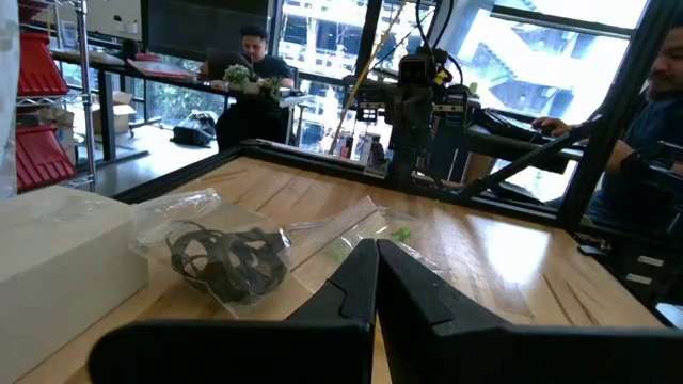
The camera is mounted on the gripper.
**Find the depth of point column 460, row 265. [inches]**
20 inches

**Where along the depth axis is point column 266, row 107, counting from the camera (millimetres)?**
2565 millimetres

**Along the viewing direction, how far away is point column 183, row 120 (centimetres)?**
381 centimetres

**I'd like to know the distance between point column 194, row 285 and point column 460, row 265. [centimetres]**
36 centimetres

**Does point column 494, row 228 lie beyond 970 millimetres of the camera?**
no

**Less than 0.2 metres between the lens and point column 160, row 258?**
no

